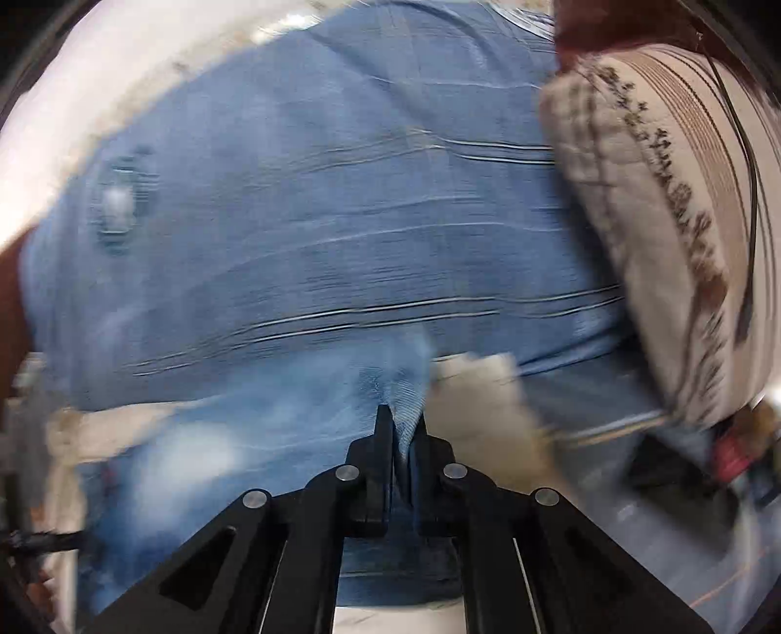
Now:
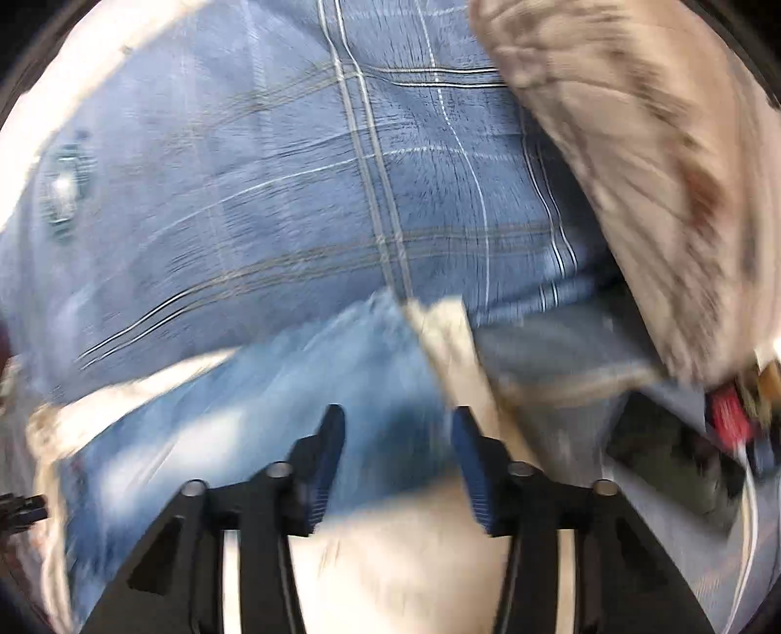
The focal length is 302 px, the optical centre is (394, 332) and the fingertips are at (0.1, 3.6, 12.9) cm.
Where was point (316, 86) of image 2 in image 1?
[395, 150]
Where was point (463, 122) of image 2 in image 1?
[518, 197]
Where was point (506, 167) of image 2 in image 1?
[551, 240]
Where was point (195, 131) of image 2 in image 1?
[273, 174]
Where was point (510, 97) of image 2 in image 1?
[558, 176]
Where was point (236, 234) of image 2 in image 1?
[309, 280]
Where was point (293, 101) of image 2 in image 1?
[373, 161]
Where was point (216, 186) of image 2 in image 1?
[292, 231]
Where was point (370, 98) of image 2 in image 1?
[443, 171]
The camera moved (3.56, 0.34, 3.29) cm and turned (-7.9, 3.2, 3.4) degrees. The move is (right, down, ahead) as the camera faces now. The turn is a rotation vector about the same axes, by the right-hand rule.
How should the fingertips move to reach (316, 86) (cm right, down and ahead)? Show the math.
Match in image 1: (395, 150)
Lens distortion: too large to triangulate
Depth ≈ 16.0 cm
Right of the camera ≈ -5.7 cm
Down from the camera ≈ -18.1 cm
From the fingertips = (right, down, depth) − fingertips = (-5.7, -18.1, 16.0) − (0.1, 3.6, 12.9) = (-5.8, -21.7, 3.1) cm
Between the fingers? no
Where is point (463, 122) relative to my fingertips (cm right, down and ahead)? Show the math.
Match in image 1: (518, 197)
Lens distortion: too large to triangulate
Depth ≈ 17.6 cm
Right of the camera ≈ 5.0 cm
Down from the camera ≈ -15.3 cm
From the fingertips = (right, down, depth) − fingertips = (5.0, -15.3, 17.6) − (0.1, 3.6, 12.9) = (4.9, -18.9, 4.7) cm
Between the fingers? no
